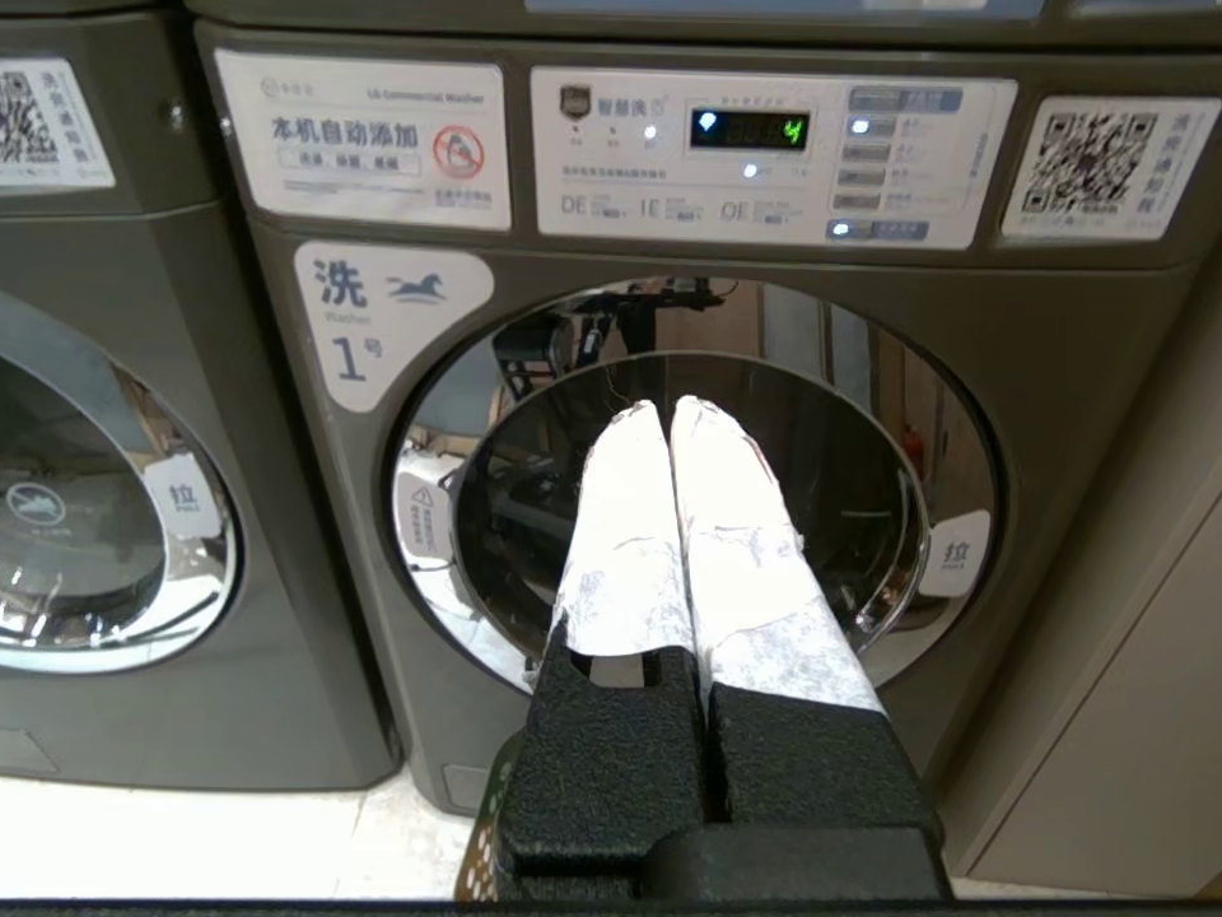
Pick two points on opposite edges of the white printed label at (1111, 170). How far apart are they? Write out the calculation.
True span: about 8.8 cm
Endpoints: (1111, 238), (1112, 98)
Span in pixels = sqrt((1112 - 1111)^2 + (238 - 98)^2) = 140 px
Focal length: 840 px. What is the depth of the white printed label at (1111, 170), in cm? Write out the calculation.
Depth = focal length * true span / span in pixels = 840 * 8.8 / 140 = 52.8 cm
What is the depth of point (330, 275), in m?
0.60
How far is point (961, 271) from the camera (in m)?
0.55
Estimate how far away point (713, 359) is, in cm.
62.0
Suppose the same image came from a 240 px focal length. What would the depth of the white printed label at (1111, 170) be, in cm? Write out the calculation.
Depth = focal length * true span / span in pixels = 240 * 8.8 / 140 = 15.1 cm
